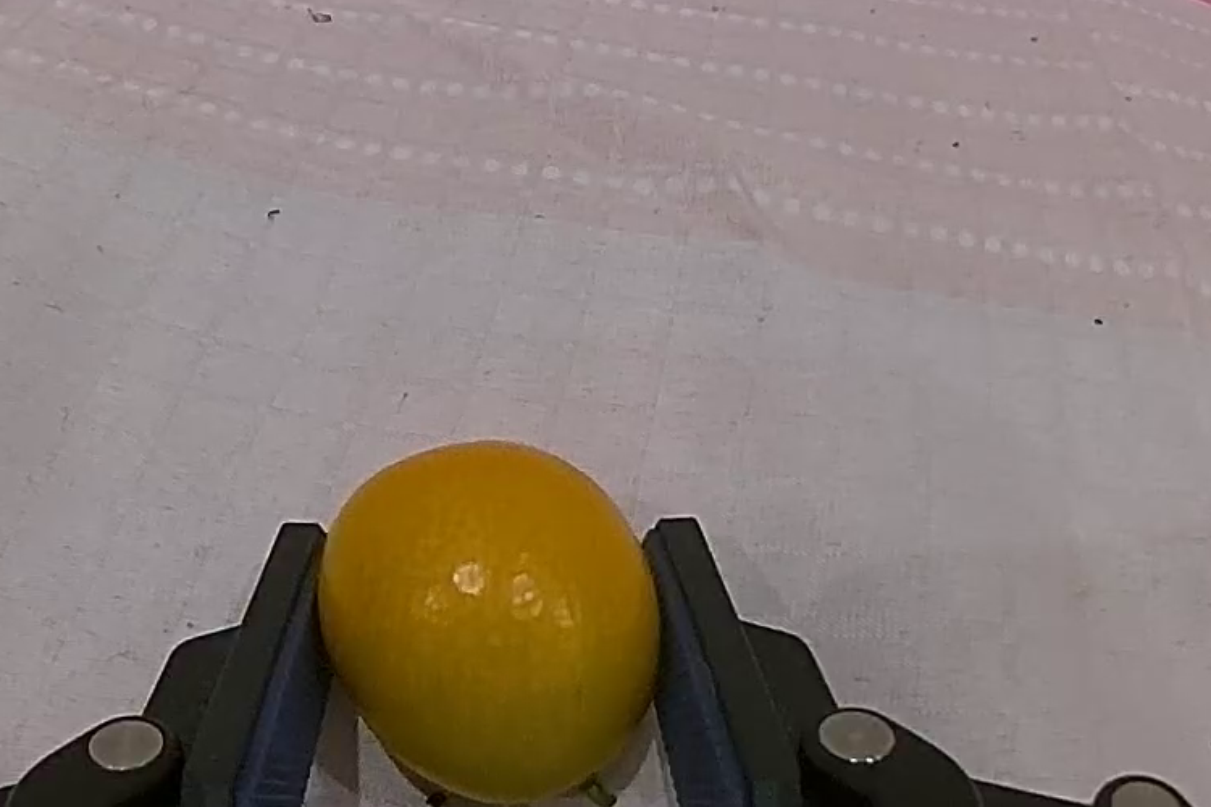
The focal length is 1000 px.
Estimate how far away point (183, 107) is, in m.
0.19
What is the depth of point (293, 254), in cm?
16.5
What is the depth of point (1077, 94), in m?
0.19
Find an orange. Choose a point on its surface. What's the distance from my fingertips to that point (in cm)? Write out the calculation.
Where the fingertips would meet: pixel (497, 576), depth ≈ 12.9 cm
Orange: pixel (481, 586), depth ≈ 9.7 cm
Ahead = object depth - fingertip depth = 9.7 - 12.9 = -3.2 cm
Right of the fingertips ≈ -0.2 cm
Down from the fingertips ≈ -0.8 cm
Total distance = √(ahead² + right² + down²) = √((-3.2)² + (-0.2)² + (-0.8)²) = 3.3 cm
